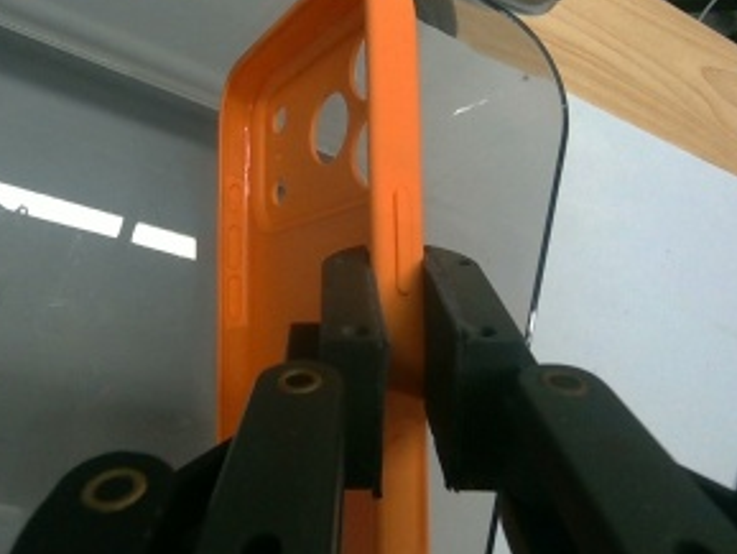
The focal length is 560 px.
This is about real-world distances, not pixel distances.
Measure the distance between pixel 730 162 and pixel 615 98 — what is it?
88 millimetres

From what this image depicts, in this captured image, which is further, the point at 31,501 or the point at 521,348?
the point at 31,501

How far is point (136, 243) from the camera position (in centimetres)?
17.5

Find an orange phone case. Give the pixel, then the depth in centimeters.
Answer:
(314, 218), 15.0 centimeters

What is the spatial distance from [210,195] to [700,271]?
0.232 metres

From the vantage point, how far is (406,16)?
0.106 m

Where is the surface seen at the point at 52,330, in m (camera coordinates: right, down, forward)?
(-0.096, 0.016, 0.163)

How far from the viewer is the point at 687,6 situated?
106.0cm

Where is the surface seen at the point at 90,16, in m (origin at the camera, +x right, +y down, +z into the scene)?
(-0.091, -0.085, 0.175)

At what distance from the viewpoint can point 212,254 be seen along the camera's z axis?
185 mm

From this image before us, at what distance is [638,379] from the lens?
0.252 metres

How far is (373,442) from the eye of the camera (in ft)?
0.251

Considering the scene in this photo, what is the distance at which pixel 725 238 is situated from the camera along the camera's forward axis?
283 mm

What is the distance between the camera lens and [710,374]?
270mm

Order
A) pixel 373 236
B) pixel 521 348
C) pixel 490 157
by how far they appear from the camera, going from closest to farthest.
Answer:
pixel 521 348 → pixel 373 236 → pixel 490 157

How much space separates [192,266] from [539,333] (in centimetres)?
14.1

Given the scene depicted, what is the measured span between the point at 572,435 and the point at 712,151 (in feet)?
1.047

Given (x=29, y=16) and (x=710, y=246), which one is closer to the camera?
(x=29, y=16)
